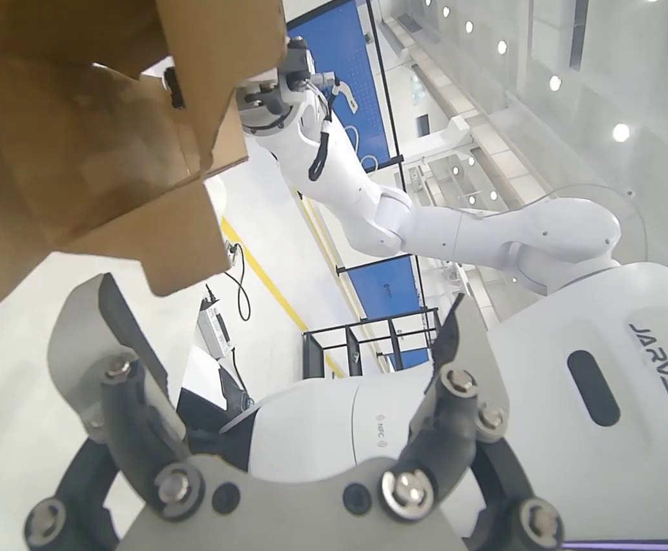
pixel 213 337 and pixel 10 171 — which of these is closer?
pixel 10 171

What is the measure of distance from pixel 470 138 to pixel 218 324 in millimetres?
5635

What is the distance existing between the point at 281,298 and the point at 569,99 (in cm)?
478.4

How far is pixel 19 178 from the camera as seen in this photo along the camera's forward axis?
93 mm

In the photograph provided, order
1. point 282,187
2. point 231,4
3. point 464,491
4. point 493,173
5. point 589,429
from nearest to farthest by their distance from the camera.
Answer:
1. point 231,4
2. point 589,429
3. point 464,491
4. point 282,187
5. point 493,173

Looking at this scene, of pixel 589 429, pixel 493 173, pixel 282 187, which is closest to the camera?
pixel 589 429

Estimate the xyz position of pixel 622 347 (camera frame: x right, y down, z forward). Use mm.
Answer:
(252, 62, 279)

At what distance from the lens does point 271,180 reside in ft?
9.183

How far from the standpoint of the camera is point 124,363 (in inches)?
2.93

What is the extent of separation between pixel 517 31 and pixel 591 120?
1.616 m

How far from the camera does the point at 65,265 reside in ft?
0.868

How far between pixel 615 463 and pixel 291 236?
282.6cm

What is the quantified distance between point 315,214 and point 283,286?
5.857 ft

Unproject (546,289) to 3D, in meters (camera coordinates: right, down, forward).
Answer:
(0.315, 0.021, 0.482)

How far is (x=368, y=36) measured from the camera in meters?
2.613

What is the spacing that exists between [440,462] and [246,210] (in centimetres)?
223.2

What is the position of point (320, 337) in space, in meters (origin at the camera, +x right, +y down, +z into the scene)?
(-0.132, 0.585, 2.902)

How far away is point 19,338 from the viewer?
0.695 ft

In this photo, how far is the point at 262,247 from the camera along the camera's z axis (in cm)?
223.7

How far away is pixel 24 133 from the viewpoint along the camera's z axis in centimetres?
9.3

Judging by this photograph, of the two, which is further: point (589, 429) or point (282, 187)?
point (282, 187)

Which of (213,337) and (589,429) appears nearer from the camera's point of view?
(589,429)

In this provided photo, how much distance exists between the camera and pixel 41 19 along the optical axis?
0.086 m
